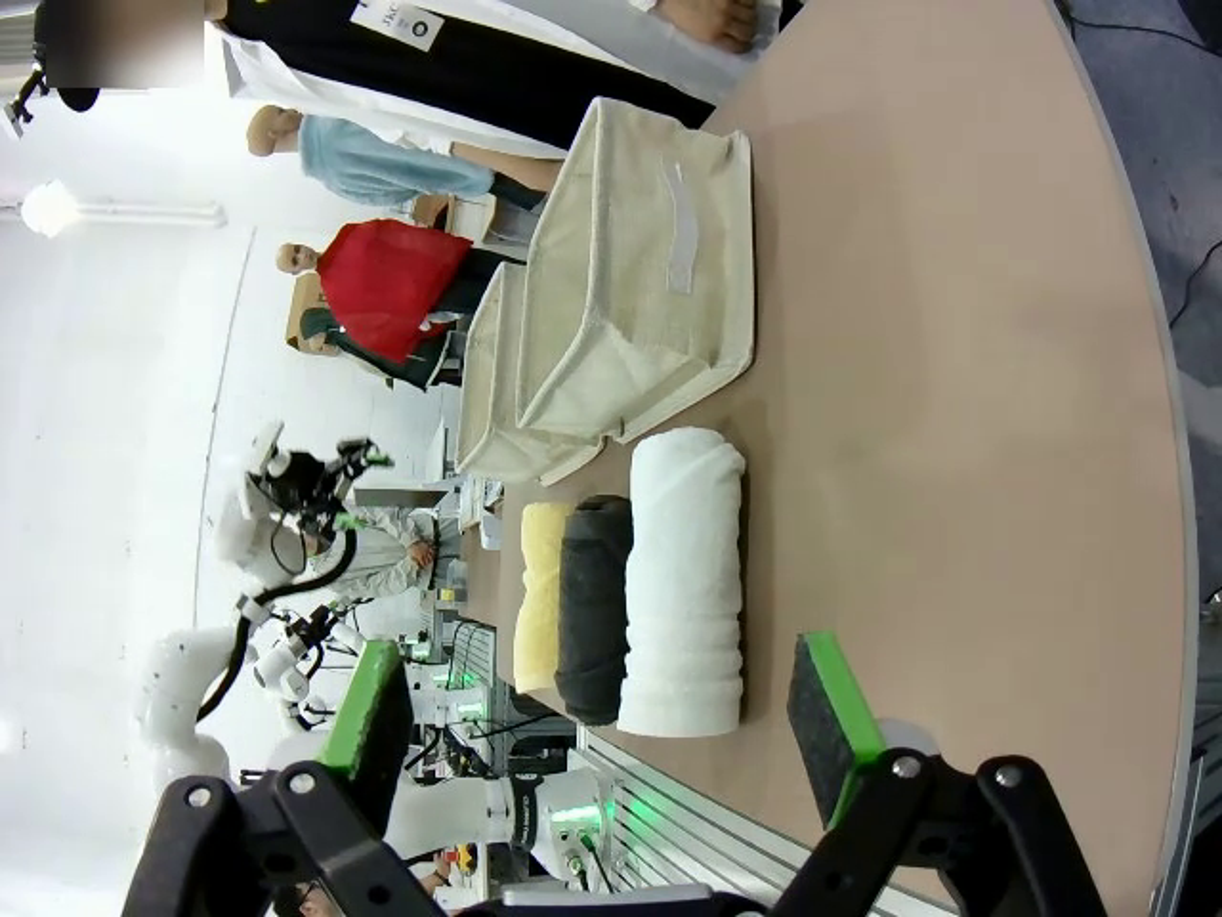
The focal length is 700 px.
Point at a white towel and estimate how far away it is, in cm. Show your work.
Location: (684, 585)
Edge pixels: (677, 736), (695, 429)
Size in pixels = sqrt((695 - 677)^2 + (736 - 429)^2) = 308 px
True size ≈ 20.4 cm
Depth = focal length * true size / size in pixels = 700 * 20.4 / 308 = 46.4 cm
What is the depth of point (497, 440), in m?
0.773
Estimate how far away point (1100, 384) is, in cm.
23.4
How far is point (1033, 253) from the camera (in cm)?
26.9
